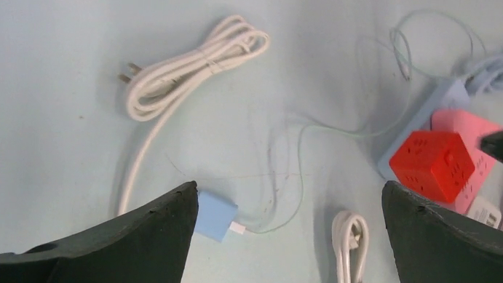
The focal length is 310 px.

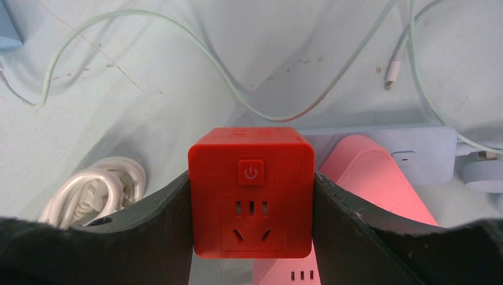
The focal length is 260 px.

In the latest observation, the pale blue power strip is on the left.
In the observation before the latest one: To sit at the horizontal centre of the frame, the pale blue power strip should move left.
